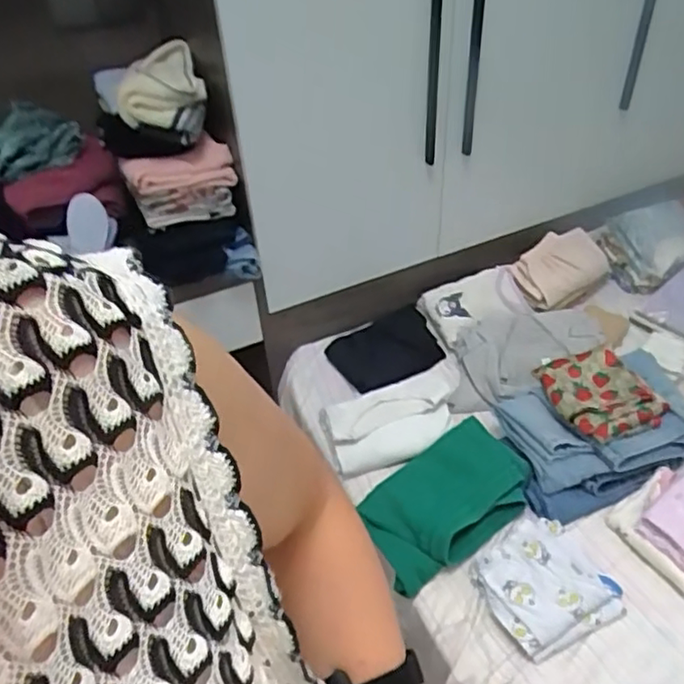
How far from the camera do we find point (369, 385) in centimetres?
132.2

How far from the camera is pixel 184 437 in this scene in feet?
0.65

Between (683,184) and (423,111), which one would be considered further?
(683,184)

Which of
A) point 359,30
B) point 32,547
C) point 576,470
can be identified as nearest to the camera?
point 32,547

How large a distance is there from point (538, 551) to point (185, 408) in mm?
876

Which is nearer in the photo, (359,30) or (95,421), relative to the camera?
(95,421)

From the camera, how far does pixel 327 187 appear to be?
4.523 feet

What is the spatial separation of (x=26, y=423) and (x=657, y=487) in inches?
42.61

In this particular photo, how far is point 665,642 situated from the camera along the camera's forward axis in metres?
0.89

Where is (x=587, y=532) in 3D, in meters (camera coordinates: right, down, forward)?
(0.408, 0.317, 1.051)

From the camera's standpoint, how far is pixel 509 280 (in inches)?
55.66

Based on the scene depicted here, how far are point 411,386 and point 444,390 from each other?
7.1cm

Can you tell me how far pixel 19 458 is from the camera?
0.16 meters

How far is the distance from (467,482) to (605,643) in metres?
0.31

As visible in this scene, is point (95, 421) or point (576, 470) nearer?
point (95, 421)

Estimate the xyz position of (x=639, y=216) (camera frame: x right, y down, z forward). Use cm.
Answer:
(71.2, -30.1, 151.0)

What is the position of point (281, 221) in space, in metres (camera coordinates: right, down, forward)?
(-0.146, -0.292, 1.527)

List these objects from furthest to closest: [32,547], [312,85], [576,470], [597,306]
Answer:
1. [597,306]
2. [312,85]
3. [576,470]
4. [32,547]

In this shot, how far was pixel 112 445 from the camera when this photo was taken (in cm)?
17.3

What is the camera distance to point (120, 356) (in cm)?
18.2

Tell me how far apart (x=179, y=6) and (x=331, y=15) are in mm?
301

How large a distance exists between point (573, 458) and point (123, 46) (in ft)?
3.79

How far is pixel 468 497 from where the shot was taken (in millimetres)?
1055
